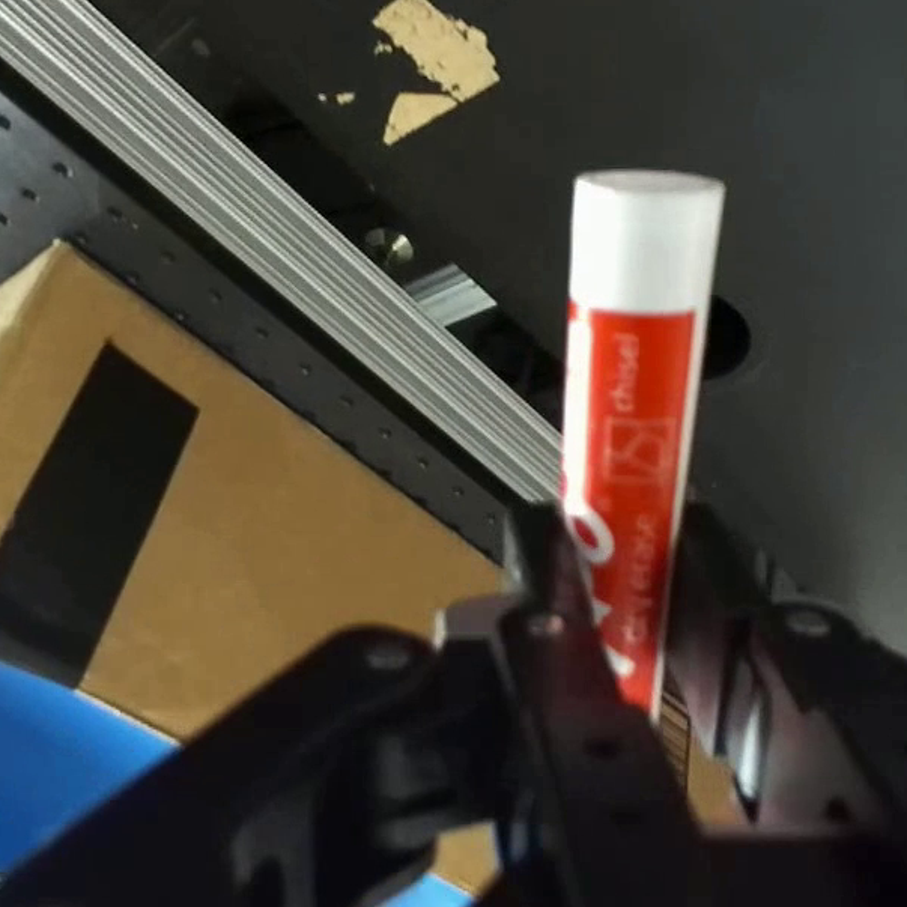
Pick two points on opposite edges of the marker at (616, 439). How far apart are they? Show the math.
Physical size ≈ 1.7 cm
Edges: (564, 433), (690, 449)
Size in pixels = √((690 - 564)² + (449 - 433)²) = 127 px
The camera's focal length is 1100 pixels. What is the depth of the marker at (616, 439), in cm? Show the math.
Distance = focal length · physical size / size in pixels = 1100 · 1.7 / 127 = 14.7 cm
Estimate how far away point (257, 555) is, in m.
0.467
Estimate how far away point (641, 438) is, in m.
0.144
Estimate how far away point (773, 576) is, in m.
0.709
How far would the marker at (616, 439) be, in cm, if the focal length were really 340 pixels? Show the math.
Distance = focal length · physical size / size in pixels = 340 · 1.7 / 127 = 4.6 cm
